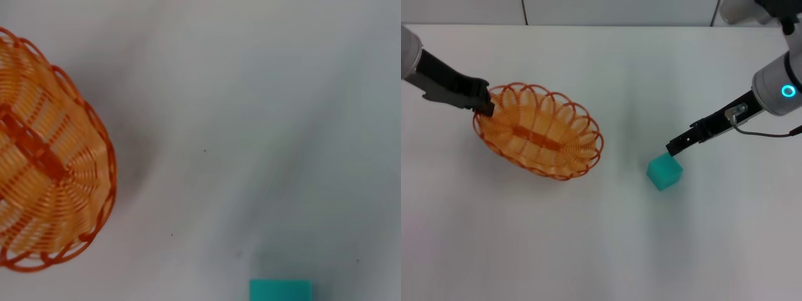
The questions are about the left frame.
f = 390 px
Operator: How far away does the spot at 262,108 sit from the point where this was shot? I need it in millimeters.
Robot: I'd say 352 mm.
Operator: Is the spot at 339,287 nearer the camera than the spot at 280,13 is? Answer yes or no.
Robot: yes
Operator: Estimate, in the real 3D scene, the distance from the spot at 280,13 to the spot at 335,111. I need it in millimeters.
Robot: Looks like 107 mm.
